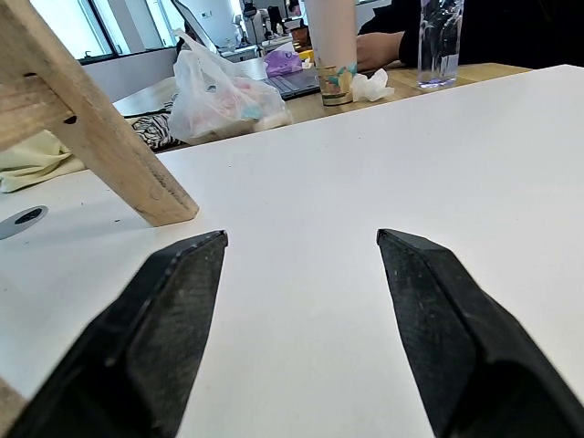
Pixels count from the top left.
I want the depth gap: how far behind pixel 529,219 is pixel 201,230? 2.2 inches.
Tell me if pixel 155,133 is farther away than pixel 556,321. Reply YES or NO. YES.
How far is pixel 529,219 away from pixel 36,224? 16.8 inches.
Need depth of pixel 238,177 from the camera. 11.5 inches.
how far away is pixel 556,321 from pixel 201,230 8.5 inches.
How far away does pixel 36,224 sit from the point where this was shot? 11.3 inches.
